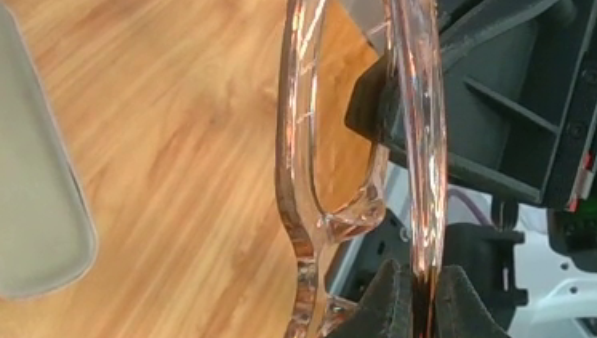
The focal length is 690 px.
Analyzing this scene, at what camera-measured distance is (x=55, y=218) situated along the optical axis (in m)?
0.41

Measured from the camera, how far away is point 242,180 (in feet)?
1.77

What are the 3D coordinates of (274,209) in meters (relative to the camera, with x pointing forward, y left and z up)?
(0.553, 0.016, -0.032)

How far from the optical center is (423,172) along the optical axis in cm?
13.1

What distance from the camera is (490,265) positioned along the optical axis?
486mm

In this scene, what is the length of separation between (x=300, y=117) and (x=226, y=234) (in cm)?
37.8

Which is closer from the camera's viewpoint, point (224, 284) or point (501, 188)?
point (501, 188)

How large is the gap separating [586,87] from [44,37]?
13.77 inches

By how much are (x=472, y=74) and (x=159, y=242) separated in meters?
0.32

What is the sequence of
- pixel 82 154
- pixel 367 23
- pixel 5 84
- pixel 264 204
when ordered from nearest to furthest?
pixel 367 23 < pixel 5 84 < pixel 82 154 < pixel 264 204

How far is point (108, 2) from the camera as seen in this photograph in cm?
49.9

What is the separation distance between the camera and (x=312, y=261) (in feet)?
0.47

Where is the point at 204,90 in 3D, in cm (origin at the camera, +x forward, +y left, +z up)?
(53.7, 6.7, 5.8)

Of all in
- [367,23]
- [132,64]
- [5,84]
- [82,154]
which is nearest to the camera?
[367,23]

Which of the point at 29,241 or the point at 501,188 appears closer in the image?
the point at 501,188

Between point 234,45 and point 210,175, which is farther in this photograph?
point 234,45

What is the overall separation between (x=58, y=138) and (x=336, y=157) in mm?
291

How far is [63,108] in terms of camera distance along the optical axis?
45.2 centimetres

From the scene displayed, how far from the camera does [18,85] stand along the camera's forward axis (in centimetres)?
40.0

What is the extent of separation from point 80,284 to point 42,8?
0.562 feet

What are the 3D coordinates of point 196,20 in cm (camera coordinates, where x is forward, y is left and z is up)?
(55.2, 7.5, 11.3)

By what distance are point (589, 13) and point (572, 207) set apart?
63mm

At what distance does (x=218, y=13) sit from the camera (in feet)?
1.88
